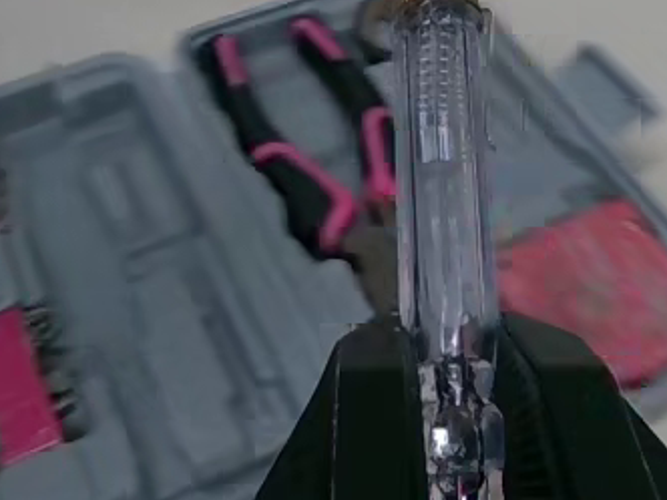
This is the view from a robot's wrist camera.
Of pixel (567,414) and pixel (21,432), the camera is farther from pixel (21,432).
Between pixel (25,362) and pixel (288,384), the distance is 7.5 cm.
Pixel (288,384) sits 21.9 cm from the camera.
